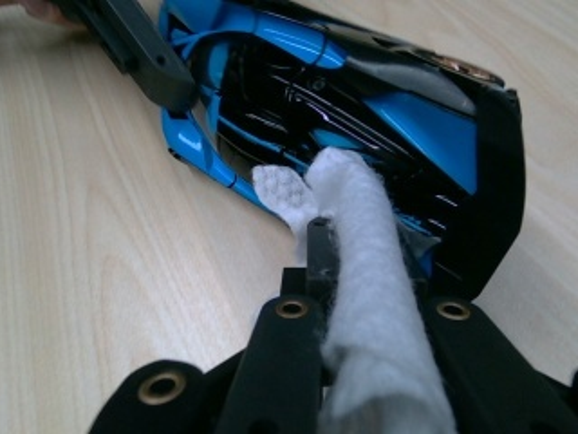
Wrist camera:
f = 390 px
What's the depth to pixel (362, 302)?
66 millimetres.
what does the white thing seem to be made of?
soft, textured fabric
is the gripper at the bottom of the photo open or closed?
closed on the white cloth
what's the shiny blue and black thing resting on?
it's resting on a light wood-look tabletop.
